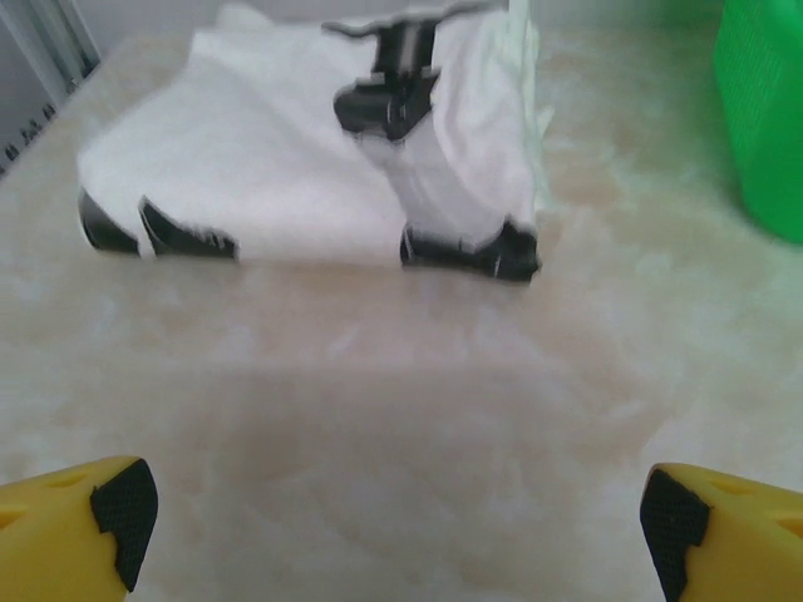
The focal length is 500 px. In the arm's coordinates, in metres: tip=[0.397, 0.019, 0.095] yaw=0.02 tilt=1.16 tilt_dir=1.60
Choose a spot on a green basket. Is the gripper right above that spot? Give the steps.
Green basket: pixel (759, 43)
Where the gripper would land: (400, 581)
Gap right in the picture ≈ 0.172 m
Gap up in the picture ≈ 0.214 m
Picture right, in the arm's axes = (cos(yaw), sin(yaw)) = (cos(0.02), sin(0.02)) = (1.000, 0.020)
Picture up, in the arm's axes = (-sin(yaw), cos(yaw)) = (-0.020, 1.000)
Move = gap right × picture right + gap up × picture up = 0.172 × (1.000, 0.020) + 0.214 × (-0.020, 1.000) = (0.168, 0.217) m
Target = tip + move = (0.397, 0.019) + (0.168, 0.217) = (0.565, 0.236) m
Length of the move = √(0.168² + 0.217²) = 0.274 m
Lined up (within 0.02 m)? 0.274 ≥ 0.02, so no
